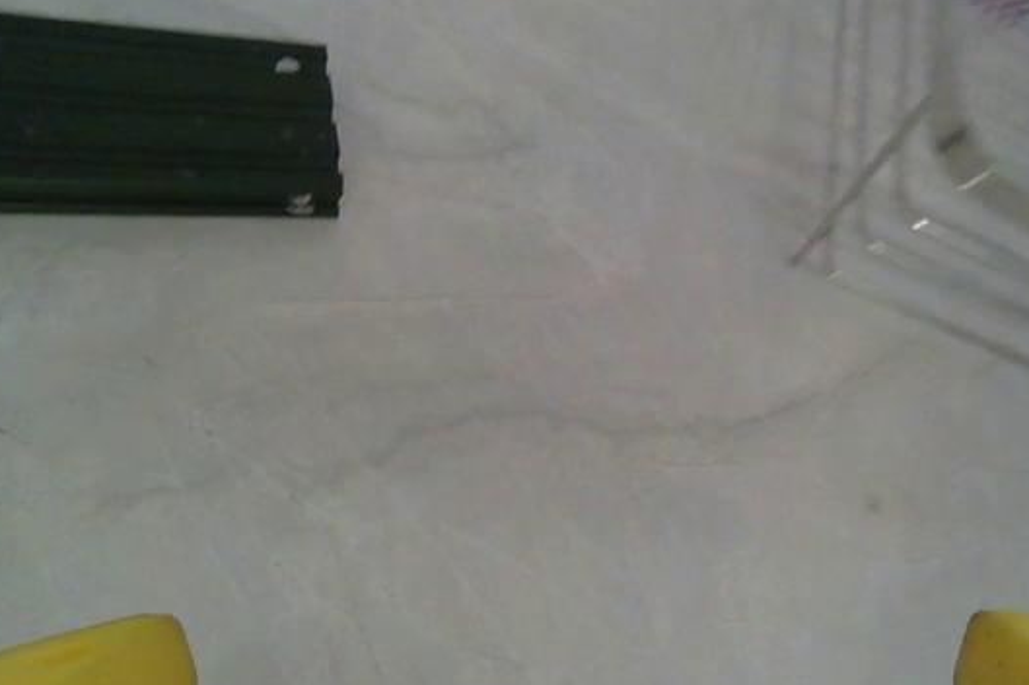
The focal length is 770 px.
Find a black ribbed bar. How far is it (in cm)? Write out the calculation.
Position in the image: (141, 111)
Opposite edges: (146, 211), (150, 30)
Apparent size = √((150 - 146)² + (211 - 30)²) = 181 px
Actual size ≈ 5.9 cm
Distance from the camera = focal length · actual size / apparent size = 770 · 5.9 / 181 = 25.1 cm
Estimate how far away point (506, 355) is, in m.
0.27
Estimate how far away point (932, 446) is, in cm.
33.1
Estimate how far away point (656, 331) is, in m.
0.30
